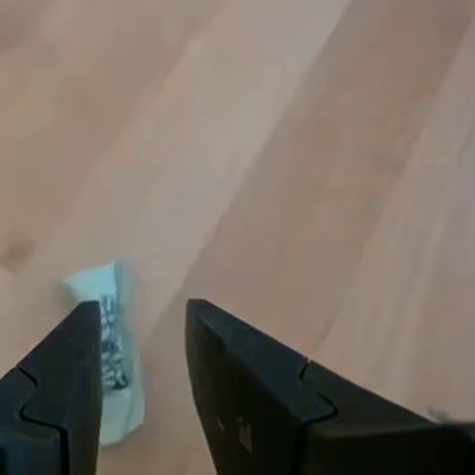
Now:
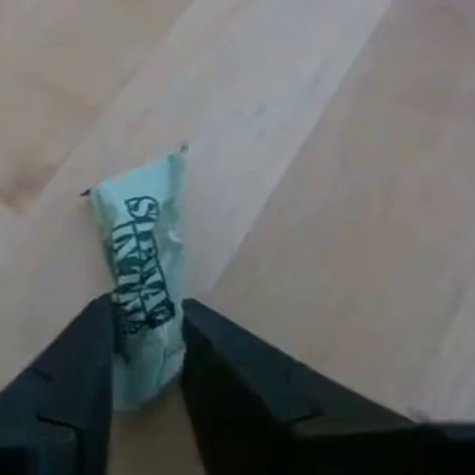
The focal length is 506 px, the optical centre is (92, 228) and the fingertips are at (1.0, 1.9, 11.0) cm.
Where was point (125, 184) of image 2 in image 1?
[86, 282]
